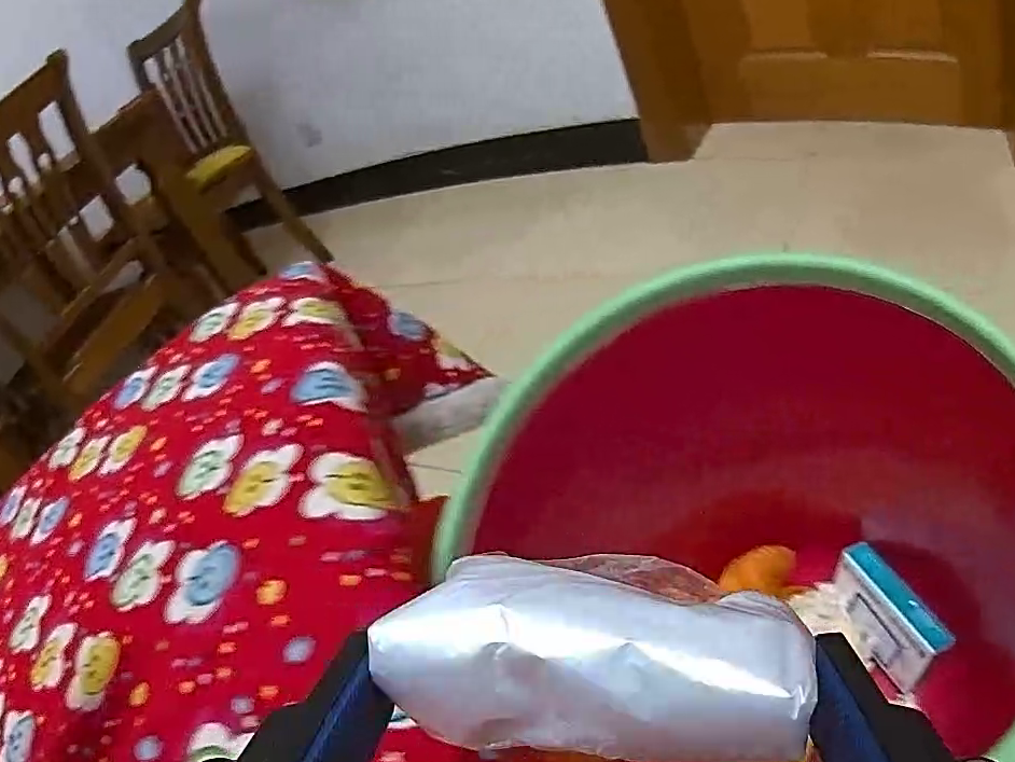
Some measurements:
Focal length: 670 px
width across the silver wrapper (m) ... 0.028
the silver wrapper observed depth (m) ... 0.096
